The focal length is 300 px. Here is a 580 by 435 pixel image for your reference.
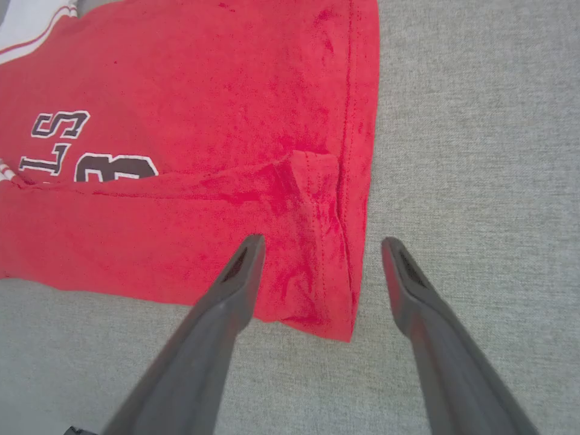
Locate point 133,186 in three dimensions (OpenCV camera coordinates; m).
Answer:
(-0.105, -0.021, 0.207)

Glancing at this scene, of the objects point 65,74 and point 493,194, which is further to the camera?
point 65,74

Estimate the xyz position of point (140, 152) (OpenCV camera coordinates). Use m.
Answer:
(-0.104, -0.046, 0.214)

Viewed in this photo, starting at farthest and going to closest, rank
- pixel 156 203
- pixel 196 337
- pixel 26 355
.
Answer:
pixel 26 355 → pixel 156 203 → pixel 196 337

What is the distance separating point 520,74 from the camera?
0.449 feet

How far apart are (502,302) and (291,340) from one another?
0.109 m

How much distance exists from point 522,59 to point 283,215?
14.6cm

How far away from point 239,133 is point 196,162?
3.4cm

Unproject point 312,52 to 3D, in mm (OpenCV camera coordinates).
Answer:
(14, -97, 173)

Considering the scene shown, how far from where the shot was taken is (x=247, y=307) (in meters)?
0.084

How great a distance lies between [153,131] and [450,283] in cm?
20.9

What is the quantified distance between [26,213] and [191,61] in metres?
0.174

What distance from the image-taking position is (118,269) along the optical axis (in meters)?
0.202

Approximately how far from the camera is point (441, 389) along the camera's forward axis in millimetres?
59

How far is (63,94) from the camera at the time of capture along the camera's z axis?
260 millimetres

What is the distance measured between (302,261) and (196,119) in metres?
0.119

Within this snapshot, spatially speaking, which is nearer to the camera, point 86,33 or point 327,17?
point 327,17

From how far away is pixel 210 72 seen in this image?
20.3 cm

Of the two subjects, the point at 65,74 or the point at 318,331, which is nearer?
the point at 318,331

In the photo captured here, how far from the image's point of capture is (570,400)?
0.120 meters

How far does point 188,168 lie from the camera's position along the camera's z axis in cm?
19.5

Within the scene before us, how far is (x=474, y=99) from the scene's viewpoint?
0.143 m

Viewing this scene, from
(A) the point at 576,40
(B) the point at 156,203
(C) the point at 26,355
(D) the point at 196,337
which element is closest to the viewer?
(D) the point at 196,337
